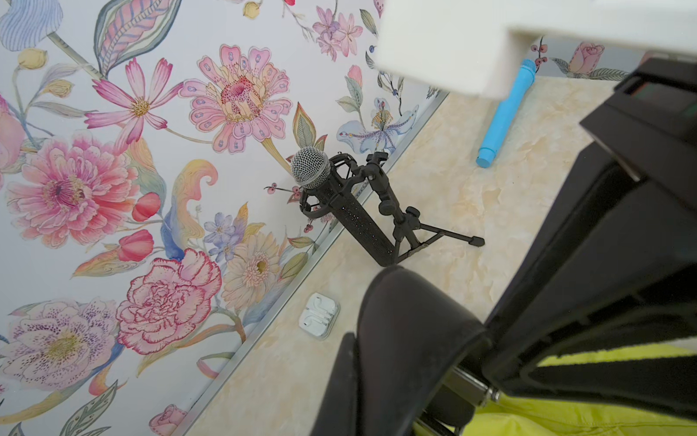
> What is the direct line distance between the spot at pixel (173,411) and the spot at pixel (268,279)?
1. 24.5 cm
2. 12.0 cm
1
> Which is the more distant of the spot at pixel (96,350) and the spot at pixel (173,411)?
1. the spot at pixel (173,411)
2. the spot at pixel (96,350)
1
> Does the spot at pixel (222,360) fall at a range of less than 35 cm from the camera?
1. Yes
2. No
2
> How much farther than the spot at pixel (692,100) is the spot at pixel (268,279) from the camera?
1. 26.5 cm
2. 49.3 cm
2
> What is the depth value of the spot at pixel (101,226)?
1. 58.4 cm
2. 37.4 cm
2
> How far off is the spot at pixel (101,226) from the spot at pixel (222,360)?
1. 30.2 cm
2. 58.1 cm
1
